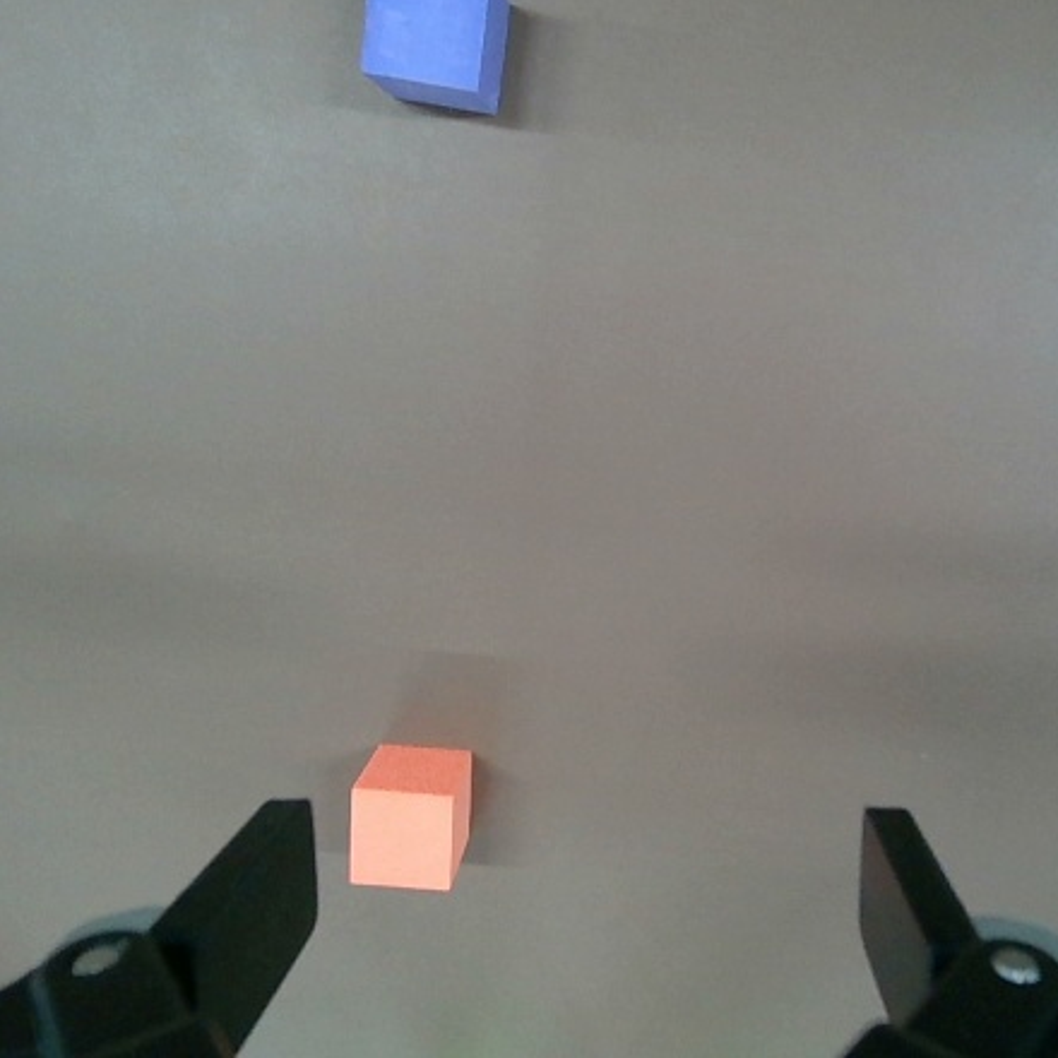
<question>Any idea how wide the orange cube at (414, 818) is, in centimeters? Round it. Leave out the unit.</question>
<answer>7</answer>
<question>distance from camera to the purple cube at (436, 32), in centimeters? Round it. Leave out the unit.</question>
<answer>46</answer>
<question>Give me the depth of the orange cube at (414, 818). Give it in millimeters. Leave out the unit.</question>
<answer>547</answer>
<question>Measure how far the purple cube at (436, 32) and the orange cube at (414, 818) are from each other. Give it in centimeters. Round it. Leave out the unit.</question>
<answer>43</answer>
